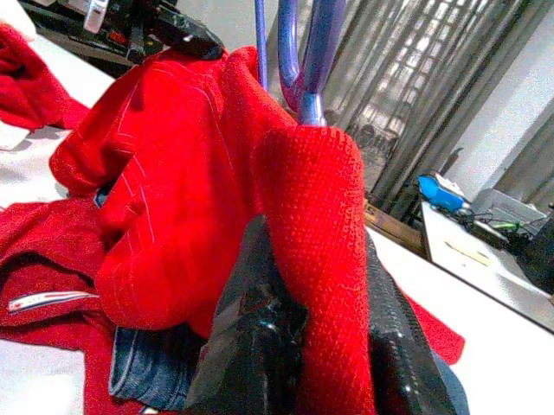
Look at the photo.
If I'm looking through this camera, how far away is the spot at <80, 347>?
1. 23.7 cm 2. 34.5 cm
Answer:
1
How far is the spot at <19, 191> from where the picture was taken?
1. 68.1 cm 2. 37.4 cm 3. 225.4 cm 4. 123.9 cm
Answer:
2
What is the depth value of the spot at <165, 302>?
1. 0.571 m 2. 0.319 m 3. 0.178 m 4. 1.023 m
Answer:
3
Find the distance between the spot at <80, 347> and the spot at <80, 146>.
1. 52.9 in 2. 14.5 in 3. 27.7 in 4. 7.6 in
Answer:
4
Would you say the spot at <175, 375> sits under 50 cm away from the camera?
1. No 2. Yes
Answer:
2
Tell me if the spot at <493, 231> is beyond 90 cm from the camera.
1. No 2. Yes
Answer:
2
